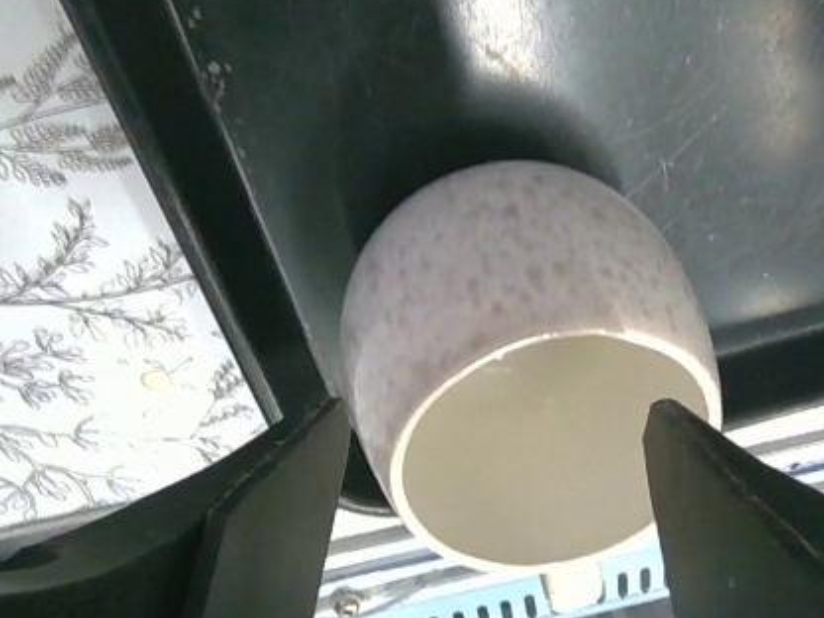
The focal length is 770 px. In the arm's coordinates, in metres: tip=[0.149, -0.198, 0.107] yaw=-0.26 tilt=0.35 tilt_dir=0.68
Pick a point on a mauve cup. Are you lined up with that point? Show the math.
Mauve cup: pixel (521, 313)
Going straight down, the gripper lands at: (480, 371)
Error right in the image ~ 0.010 m
Error up in the image ~ 0.011 m
Image right, in the arm's axes = (cos(yaw), sin(yaw)) = (cos(-0.26), sin(-0.26)) = (0.966, -0.257)
Image up, in the arm's axes = (-sin(yaw), cos(yaw)) = (0.257, 0.966)
Move = error right * image right + error up * image up = 0.010 * (0.966, -0.257) + 0.011 * (0.257, 0.966) = (0.012, 0.008) m
Goal = tip + move = (0.149, -0.198) + (0.012, 0.008) = (0.161, -0.190) m
Distance to move = sqrt(0.012**2 + 0.008**2) = 0.014 m
Lined up (within 0.02 m)? 0.014 < 0.02, so yes
